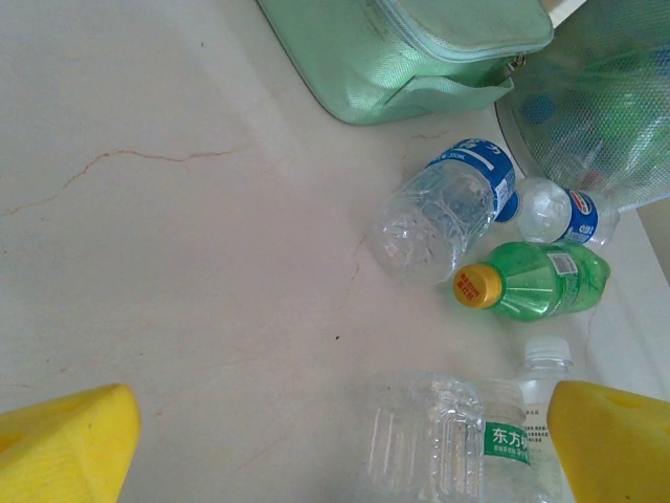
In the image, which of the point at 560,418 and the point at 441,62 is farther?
the point at 441,62

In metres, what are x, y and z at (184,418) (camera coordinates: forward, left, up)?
(0.184, 0.068, -0.075)

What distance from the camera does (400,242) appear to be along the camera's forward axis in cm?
26.8

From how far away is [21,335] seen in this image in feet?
0.532

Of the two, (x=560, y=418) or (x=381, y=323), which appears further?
(x=381, y=323)

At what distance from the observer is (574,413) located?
8.5 centimetres

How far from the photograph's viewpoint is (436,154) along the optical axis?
1.207ft

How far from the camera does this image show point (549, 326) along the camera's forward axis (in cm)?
37.2

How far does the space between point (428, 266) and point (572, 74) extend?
0.285m

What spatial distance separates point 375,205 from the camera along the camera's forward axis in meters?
0.301

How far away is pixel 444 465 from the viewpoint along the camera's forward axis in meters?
0.182

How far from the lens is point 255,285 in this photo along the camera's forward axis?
0.742 feet

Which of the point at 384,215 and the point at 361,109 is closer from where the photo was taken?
the point at 384,215

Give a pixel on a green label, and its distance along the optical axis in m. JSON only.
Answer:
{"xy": [508, 442], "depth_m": 0.233}

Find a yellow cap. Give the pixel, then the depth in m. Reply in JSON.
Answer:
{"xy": [477, 285], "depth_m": 0.273}

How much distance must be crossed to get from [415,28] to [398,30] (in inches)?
0.40

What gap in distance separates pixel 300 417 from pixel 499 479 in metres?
0.112

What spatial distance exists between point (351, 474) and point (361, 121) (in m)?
0.238

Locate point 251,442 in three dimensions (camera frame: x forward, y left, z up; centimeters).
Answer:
(19.6, 4.0, -9.2)
